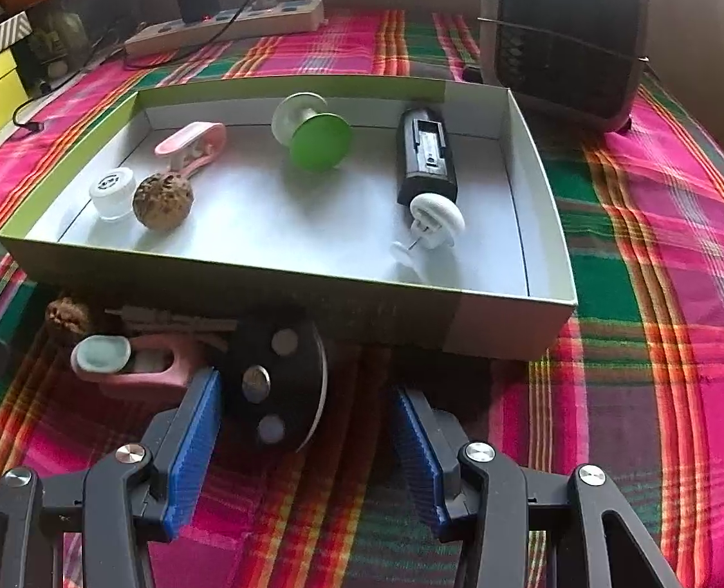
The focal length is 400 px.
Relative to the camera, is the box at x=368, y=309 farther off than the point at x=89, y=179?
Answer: No
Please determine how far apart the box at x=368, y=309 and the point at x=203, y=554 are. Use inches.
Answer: 3.7 inches
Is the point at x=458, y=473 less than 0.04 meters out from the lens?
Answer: No
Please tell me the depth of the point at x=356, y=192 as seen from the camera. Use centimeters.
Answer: 18.7 centimeters
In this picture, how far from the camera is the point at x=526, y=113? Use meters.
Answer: 0.241 meters
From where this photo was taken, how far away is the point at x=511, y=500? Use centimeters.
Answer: 6.6 centimeters
